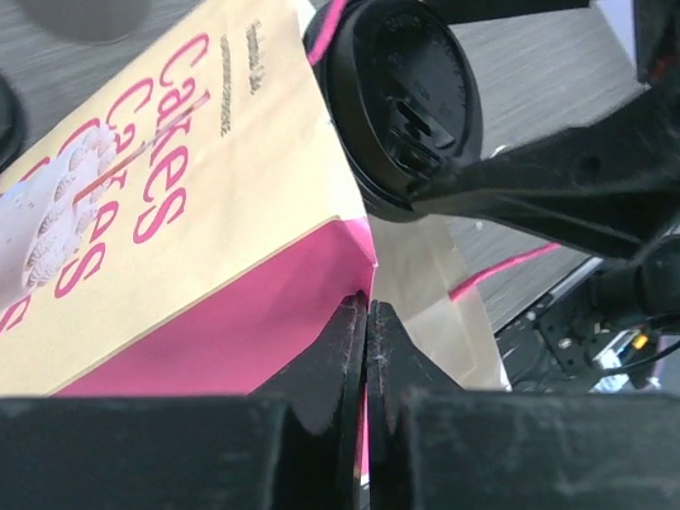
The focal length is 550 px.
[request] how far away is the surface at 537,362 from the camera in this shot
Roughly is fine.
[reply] 0.54 m.
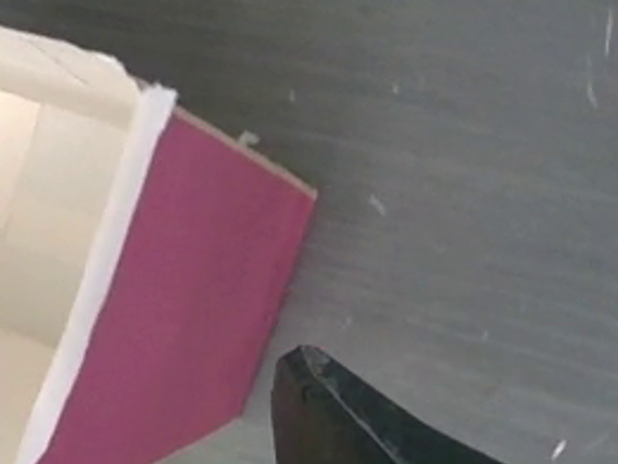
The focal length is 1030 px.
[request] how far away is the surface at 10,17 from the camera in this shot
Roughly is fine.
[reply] 0.49 m.
